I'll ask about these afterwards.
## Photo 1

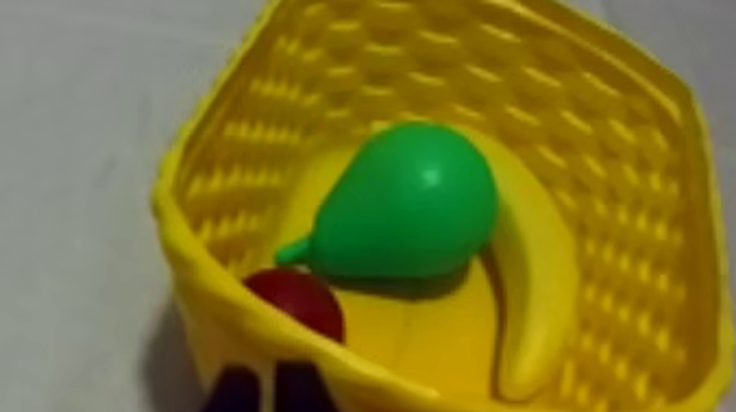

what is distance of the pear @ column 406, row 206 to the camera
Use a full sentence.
Relative to the camera, the pear @ column 406, row 206 sits at a depth of 32.8 cm.
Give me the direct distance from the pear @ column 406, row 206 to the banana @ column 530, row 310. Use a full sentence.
In the real scene, the pear @ column 406, row 206 and the banana @ column 530, row 310 are separated by 6.7 cm, point to point.
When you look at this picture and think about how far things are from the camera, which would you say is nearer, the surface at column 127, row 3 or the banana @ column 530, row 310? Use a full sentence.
Checking the surface at column 127, row 3 against the banana @ column 530, row 310, the one with less depth is the banana @ column 530, row 310.
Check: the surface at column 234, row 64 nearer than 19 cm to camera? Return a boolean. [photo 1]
False
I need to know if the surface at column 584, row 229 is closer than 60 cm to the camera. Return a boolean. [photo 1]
True
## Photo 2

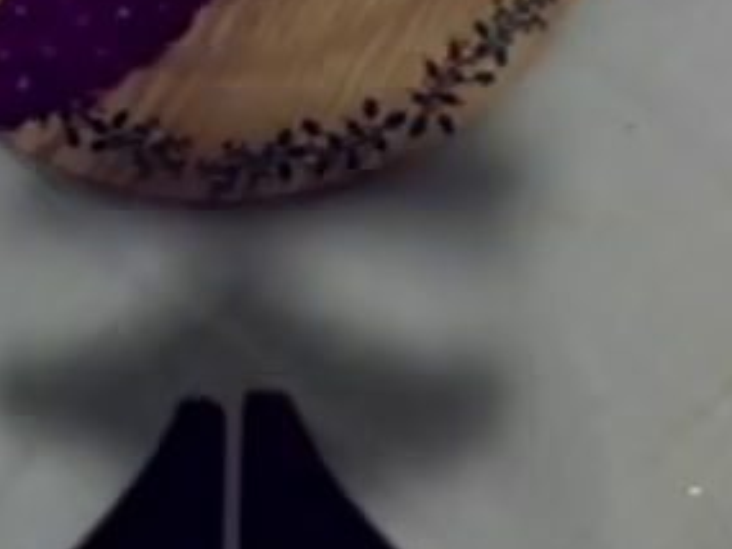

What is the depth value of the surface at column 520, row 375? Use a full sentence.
The z-distance from the camera to the surface at column 520, row 375 is 36.3 cm.
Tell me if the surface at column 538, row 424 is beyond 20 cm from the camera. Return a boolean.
True
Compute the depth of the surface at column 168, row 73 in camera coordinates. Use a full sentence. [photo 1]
The surface at column 168, row 73 sits 42.6 cm from the camera.
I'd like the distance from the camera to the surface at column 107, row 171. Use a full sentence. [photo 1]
The distance between the lens and the surface at column 107, row 171 is 36.9 cm.
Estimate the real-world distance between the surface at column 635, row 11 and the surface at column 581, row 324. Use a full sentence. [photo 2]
The Euclidean distance from the surface at column 635, row 11 to the surface at column 581, row 324 measures 12.3 cm.
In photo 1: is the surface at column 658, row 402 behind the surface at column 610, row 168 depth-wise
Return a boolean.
False
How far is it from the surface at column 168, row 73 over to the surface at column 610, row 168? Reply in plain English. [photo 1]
Straight-line distance, the surface at column 168, row 73 to the surface at column 610, row 168: 22.5 cm.
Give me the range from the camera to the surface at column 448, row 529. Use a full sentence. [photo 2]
From where the picture was taken, the surface at column 448, row 529 is about 36.0 cm away.
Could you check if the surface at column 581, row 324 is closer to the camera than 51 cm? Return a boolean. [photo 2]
True
